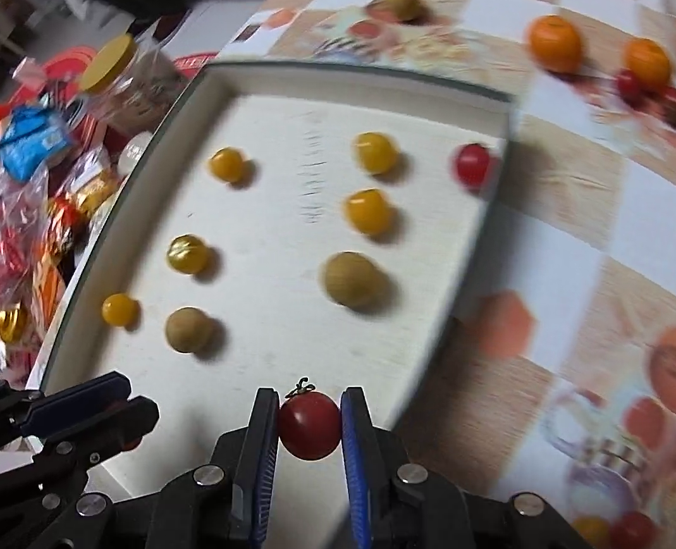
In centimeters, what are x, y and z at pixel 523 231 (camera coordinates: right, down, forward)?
(9.1, -2.2, 17.4)

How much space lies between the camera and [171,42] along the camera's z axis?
4.585 ft

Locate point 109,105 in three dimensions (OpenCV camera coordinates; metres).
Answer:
(-0.320, -0.251, 0.451)

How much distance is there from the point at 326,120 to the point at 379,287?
0.382 feet

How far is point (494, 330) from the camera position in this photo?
0.543 feet

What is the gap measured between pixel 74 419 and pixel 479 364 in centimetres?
18.8

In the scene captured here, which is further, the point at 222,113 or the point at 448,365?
the point at 222,113

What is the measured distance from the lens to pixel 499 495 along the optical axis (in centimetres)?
14.1

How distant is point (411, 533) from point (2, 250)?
63.5 centimetres

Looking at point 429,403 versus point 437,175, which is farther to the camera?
point 437,175

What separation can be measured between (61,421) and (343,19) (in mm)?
327

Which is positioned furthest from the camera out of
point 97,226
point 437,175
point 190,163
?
point 97,226

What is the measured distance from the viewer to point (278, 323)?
19.3cm

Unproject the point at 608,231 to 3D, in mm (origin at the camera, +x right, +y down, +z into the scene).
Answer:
(135, -24, 159)

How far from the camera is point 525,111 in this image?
0.193 m

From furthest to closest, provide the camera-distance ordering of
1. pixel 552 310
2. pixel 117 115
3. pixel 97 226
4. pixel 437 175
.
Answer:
pixel 117 115
pixel 97 226
pixel 437 175
pixel 552 310

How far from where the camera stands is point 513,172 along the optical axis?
18.5 centimetres

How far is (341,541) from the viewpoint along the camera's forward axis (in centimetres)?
15.4

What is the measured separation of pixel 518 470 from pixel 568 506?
3.2 cm

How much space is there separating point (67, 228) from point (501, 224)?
1.705 ft

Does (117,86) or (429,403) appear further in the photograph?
(117,86)

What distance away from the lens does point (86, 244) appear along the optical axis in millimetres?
450

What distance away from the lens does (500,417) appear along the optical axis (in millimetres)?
152
